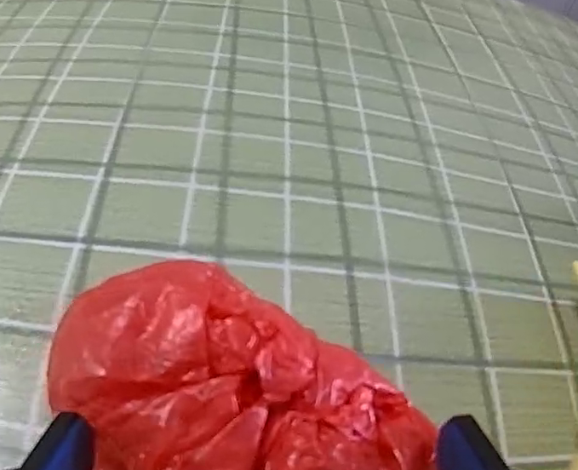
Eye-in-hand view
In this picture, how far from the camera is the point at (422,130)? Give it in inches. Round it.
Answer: 10 in
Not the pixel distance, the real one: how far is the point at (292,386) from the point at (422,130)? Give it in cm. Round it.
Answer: 18 cm
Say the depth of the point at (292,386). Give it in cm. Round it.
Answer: 11 cm
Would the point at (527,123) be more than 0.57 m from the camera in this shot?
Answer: no
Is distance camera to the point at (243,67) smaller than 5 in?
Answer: no
